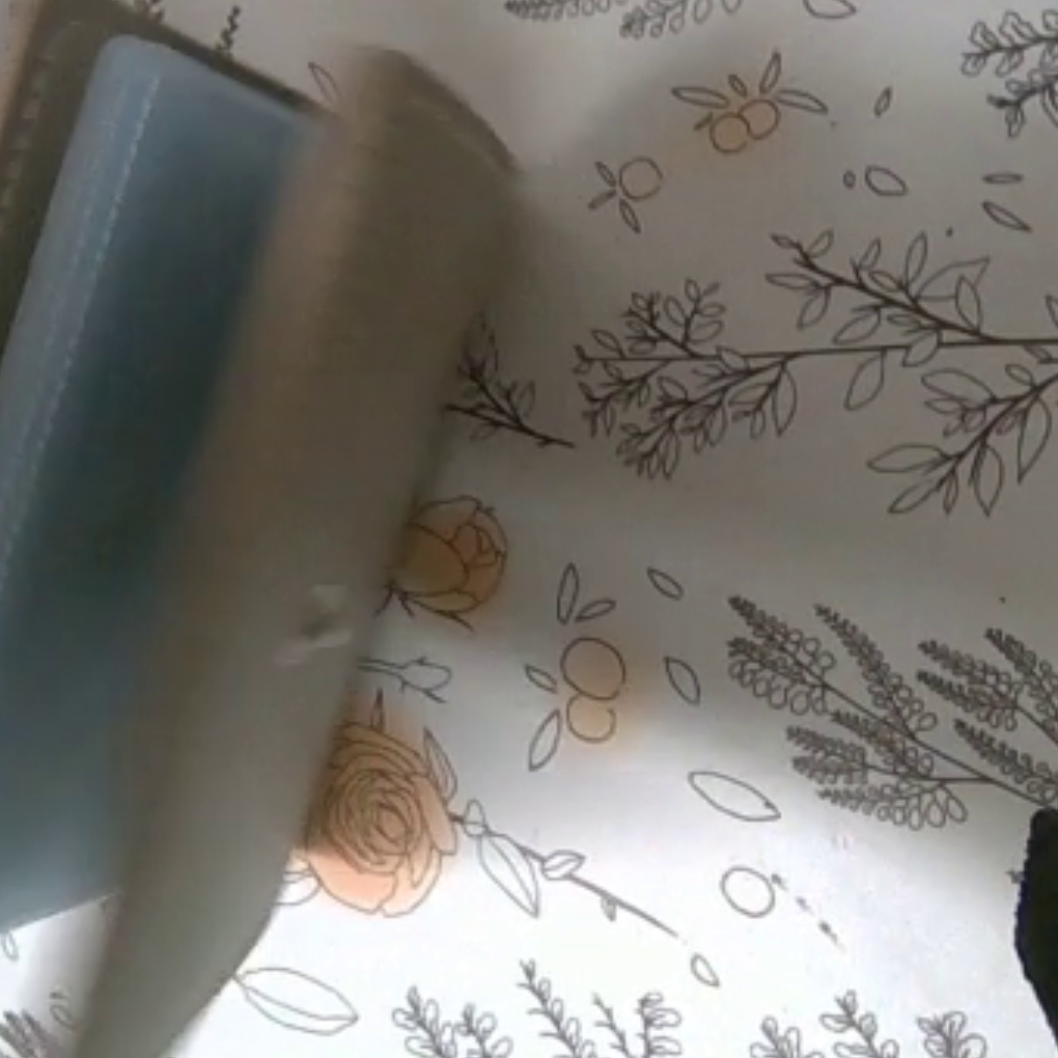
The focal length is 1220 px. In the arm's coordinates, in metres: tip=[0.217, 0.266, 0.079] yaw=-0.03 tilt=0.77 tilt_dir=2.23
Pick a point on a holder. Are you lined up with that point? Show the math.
Holder: pixel (82, 518)
Going straight down, the gripper lands at: (707, 764)
Gap right in the image: about -0.045 m
Gap up in the image: about 0.031 m
Image right, in the arm's axes = (cos(yaw), sin(yaw)) = (cos(-0.03), sin(-0.03)) = (1.000, -0.030)
Image up, in the arm's axes = (-sin(yaw), cos(yaw)) = (0.030, 1.000)
Move = gap right * image right + gap up * image up = -0.045 * (1.000, -0.030) + 0.031 * (0.030, 1.000) = (-0.044, 0.032) m
New position = tip + move = (0.217, 0.266) + (-0.044, 0.032) = (0.173, 0.298) m
Length of the move = sqrt((-0.044)^2 + 0.032^2) = 0.054 m
Lined up (within 0.02 m)? 0.054 >= 0.02, so no
